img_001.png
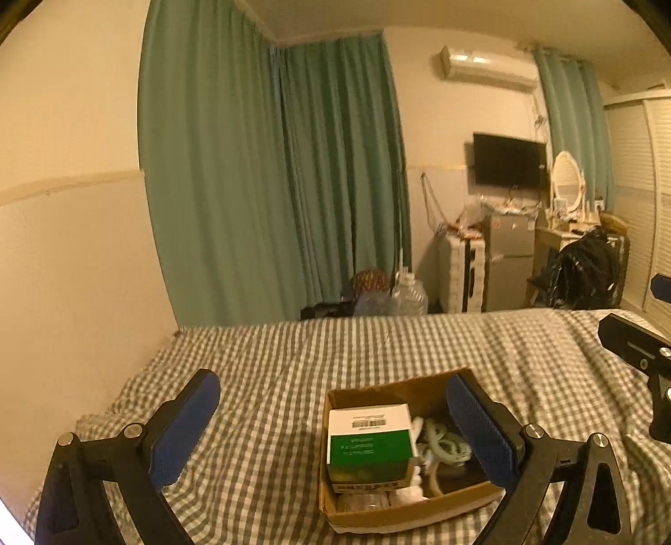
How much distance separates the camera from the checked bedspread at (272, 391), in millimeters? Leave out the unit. 488
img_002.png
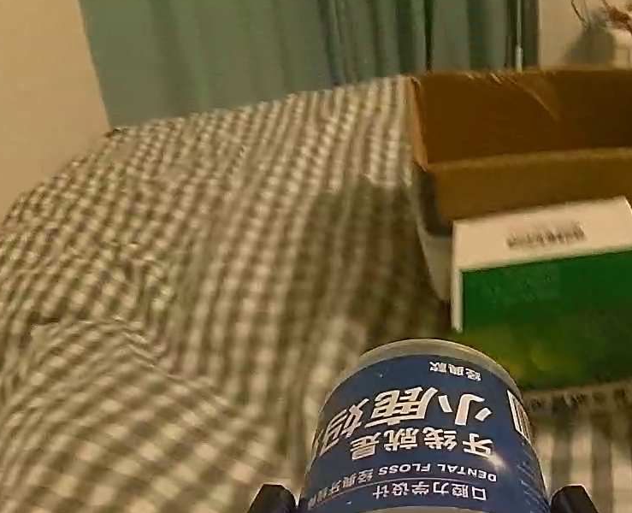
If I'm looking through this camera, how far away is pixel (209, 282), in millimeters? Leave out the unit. 375
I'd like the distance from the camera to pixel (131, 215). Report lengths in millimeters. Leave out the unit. 484
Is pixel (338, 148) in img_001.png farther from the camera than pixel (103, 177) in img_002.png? yep
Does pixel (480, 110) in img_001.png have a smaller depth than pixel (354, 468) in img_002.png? nope
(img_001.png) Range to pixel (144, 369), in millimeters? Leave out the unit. 510
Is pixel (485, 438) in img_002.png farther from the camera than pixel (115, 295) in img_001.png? nope
